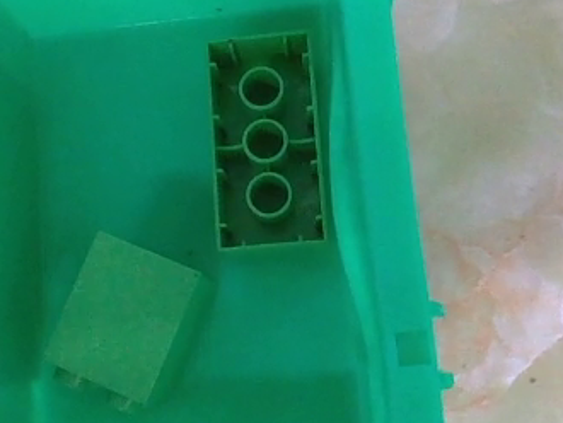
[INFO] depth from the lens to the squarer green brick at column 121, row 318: 18 cm
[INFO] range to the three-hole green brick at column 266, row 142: 20 cm
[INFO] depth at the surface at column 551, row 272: 20 cm
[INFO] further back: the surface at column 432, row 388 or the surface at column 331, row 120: the surface at column 331, row 120
